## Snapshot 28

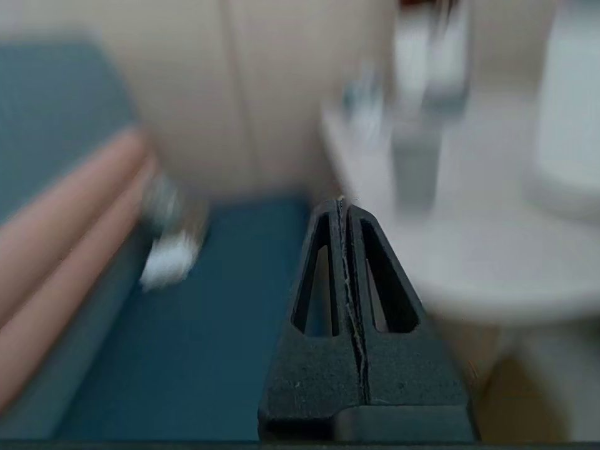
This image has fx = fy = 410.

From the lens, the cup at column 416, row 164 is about fifty-nine centimetres away.
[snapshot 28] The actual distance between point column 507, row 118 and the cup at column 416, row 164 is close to fifty-seven centimetres.
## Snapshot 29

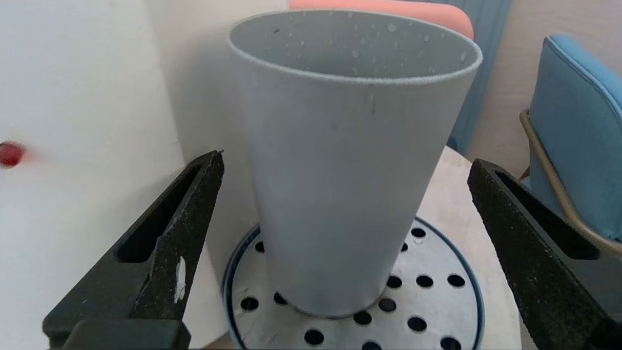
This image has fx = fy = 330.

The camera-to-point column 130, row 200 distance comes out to eleven centimetres.
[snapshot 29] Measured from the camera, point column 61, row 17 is eight centimetres away.
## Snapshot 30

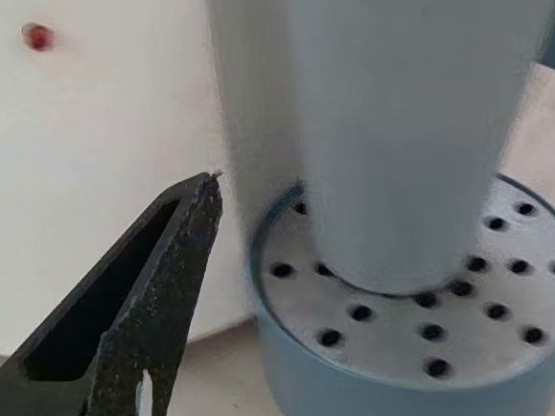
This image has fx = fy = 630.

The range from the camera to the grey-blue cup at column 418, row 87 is fifteen centimetres.
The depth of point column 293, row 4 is fifteen centimetres.
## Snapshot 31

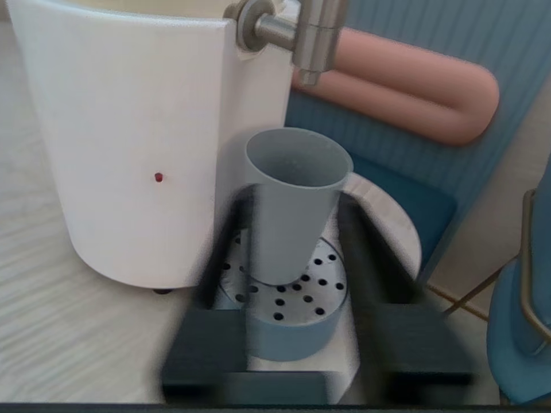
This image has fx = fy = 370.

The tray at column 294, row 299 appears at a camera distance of thirty centimetres.
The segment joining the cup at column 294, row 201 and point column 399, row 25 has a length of ninety-six centimetres.
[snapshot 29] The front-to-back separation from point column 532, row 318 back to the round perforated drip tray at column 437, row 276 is eight centimetres.
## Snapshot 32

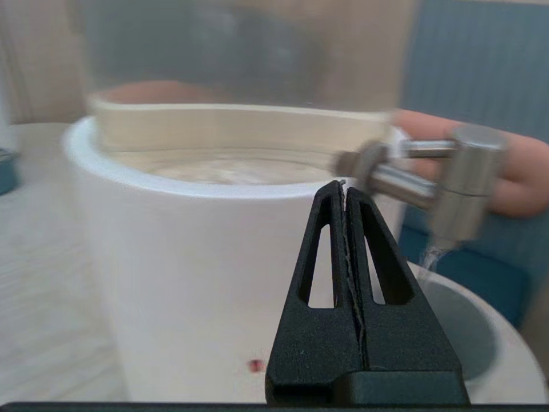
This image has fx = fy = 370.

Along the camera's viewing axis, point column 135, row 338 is twenty-two centimetres out.
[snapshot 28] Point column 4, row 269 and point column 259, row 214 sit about eighty-five centimetres from each other.
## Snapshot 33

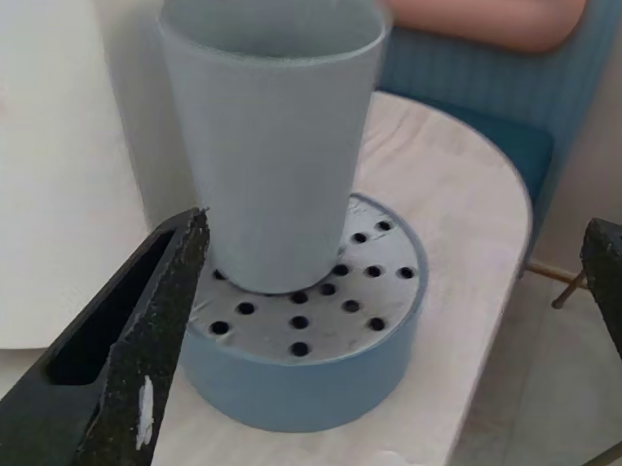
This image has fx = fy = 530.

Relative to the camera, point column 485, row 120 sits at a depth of one hundred eleven centimetres.
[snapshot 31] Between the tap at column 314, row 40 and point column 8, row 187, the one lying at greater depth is point column 8, row 187.
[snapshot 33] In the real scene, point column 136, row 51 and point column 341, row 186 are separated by nine centimetres, point to point.
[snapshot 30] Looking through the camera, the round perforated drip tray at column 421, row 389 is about eighteen centimetres away.
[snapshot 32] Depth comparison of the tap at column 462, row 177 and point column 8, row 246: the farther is point column 8, row 246.
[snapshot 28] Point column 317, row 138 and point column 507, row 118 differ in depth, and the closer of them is point column 507, row 118.
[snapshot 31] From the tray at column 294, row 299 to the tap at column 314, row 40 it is nineteen centimetres.
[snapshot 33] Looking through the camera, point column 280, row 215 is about twenty centimetres away.
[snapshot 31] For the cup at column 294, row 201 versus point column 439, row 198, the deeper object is point column 439, row 198.
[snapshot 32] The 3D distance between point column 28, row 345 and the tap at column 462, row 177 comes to forty-three centimetres.
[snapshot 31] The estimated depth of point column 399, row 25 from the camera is one hundred two centimetres.
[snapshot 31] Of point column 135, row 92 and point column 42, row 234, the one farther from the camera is point column 42, row 234.
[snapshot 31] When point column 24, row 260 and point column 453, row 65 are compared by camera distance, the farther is point column 453, row 65.
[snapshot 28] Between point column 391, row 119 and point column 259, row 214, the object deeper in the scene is point column 259, row 214.
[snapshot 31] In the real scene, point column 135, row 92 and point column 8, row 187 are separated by thirty-three centimetres, point to point.
